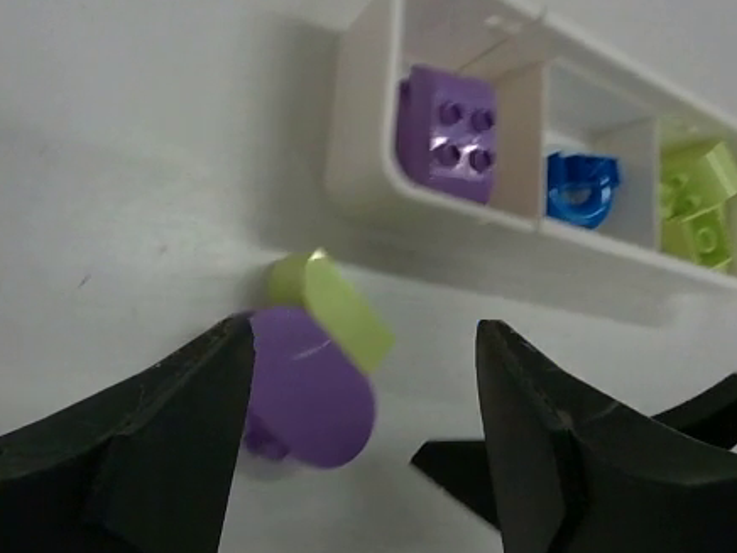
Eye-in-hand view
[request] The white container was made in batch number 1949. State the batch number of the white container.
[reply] The white container's batch number is 1949.
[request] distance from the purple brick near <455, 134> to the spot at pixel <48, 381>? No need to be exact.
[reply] 17 centimeters
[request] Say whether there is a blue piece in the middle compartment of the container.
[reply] Yes, there is.
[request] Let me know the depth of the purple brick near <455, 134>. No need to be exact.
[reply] 26 centimeters
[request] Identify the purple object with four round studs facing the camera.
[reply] It is a toy building brick.
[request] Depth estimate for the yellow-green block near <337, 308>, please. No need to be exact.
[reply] 24 centimeters
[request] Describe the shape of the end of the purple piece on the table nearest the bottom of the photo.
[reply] It is rounded, curving like an arc.
